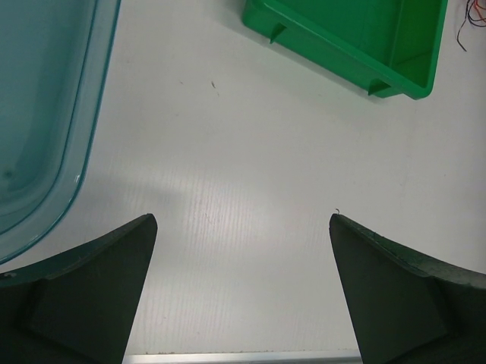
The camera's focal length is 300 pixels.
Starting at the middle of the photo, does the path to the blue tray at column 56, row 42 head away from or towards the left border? towards
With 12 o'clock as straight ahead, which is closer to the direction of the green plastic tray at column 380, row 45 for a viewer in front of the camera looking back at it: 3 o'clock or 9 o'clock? 9 o'clock
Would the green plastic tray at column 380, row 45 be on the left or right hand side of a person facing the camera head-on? left
